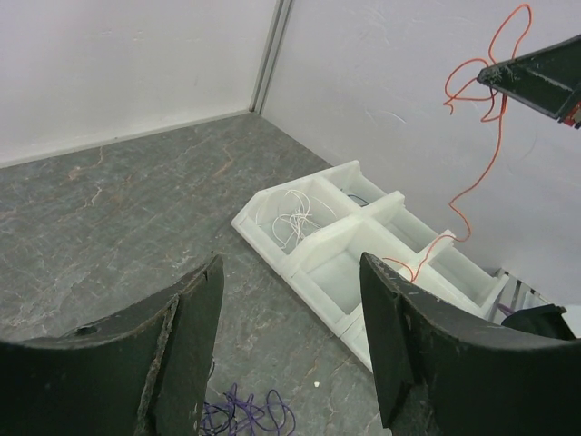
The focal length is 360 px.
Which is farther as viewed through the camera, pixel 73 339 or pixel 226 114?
pixel 226 114

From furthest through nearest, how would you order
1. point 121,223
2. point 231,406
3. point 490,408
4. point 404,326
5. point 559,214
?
point 559,214 → point 121,223 → point 231,406 → point 404,326 → point 490,408

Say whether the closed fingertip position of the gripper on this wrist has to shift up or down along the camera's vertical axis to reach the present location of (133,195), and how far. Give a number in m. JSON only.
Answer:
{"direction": "up", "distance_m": 0.057}

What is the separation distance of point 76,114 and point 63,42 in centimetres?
12.2

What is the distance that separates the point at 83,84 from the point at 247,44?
1.271ft

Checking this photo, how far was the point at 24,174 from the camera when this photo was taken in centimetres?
54.1

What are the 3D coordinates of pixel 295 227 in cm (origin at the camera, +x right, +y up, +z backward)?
(-0.1, -1.6, -64.5)

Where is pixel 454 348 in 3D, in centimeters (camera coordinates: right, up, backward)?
(2.8, -2.3, -6.2)

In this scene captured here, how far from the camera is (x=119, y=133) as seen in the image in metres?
0.693

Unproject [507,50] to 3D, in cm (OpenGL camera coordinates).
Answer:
(37.3, 29.7, -62.0)

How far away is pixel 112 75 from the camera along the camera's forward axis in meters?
0.619

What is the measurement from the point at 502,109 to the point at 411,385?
2.296 ft

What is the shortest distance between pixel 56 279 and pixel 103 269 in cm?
5.3

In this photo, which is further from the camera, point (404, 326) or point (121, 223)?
point (121, 223)

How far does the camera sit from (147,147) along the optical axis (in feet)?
2.254

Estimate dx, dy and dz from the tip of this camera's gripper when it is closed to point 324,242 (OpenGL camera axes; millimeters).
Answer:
(45, -17, -386)

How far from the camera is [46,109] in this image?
22.38 inches

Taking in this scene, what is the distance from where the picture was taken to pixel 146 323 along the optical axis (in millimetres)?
80

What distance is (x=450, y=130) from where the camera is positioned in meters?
0.724

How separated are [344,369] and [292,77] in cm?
70.5

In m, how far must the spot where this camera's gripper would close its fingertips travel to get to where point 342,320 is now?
0.353

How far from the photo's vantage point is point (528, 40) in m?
0.599

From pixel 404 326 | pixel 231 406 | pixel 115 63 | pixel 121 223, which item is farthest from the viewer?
pixel 115 63

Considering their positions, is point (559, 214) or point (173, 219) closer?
point (173, 219)

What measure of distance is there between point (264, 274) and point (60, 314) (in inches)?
10.46

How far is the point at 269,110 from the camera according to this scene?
3.215 feet

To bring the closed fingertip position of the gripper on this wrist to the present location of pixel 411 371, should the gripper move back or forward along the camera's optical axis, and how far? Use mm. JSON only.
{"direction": "back", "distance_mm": 64}
